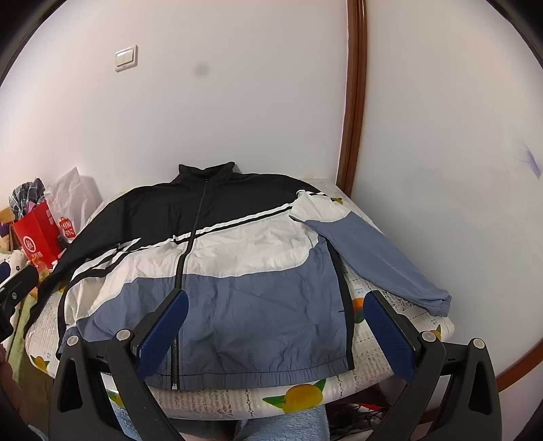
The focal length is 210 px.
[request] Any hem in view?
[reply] Yes
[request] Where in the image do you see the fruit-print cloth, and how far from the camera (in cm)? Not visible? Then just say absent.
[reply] (305, 397), 20.5 centimeters
